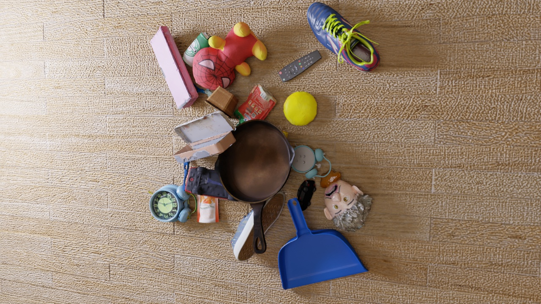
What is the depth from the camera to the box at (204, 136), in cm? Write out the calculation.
Edges: (173, 156), (232, 134)
Physical size across the line of sight ~ 17.7 cm
Apparent size = sqrt((232 - 173)**2 + (156 - 134)**2) = 63 px
Focal length ~ 390 px
Depth = focal length * physical size / apparent size = 390 * 17.7 / 63 = 109.6 cm
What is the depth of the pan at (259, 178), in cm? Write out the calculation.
Edges: (286, 138), (253, 247)
Physical size across the line of sight ~ 30.8 cm
Apparent size = sqrt((286 - 253)**2 + (247 - 138)**2) = 114 px
Depth = focal length * physical size / apparent size = 390 * 30.8 / 114 = 105.4 cm
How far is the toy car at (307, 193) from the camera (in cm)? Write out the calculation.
Edges: (313, 180), (301, 210)
Physical size across the line of sight ~ 8.9 cm
Apparent size = sqrt((313 - 301)**2 + (210 - 180)**2) = 32 px
Depth = focal length * physical size / apparent size = 390 * 8.9 / 32 = 108.5 cm
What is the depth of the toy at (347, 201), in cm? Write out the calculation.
Edges: (345, 181), (345, 230)
Physical size across the line of sight ~ 13.2 cm
Apparent size = 230 - 181 = 49 px
Depth = focal length * physical size / apparent size = 390 * 13.2 / 49 = 105.1 cm
